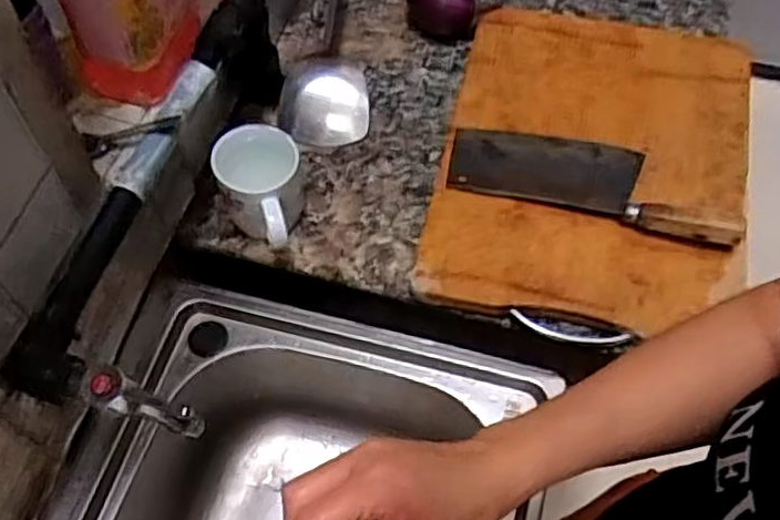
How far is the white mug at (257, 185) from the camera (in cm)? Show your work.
Opposite edges: (260, 123), (260, 240)
Actual size ≈ 11.1 cm
Size in the image = 240 - 123 = 117 px
Focal length ≈ 730 px
Distance from the camera = focal length · actual size / size in the image = 730 · 11.1 / 117 = 69.3 cm
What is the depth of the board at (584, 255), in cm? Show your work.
Opposite edges: (436, 174), (748, 174)
Actual size ≈ 31.7 cm
Size in the image = 748 - 436 = 312 px
Distance from the camera = focal length · actual size / size in the image = 730 · 31.7 / 312 = 74.2 cm
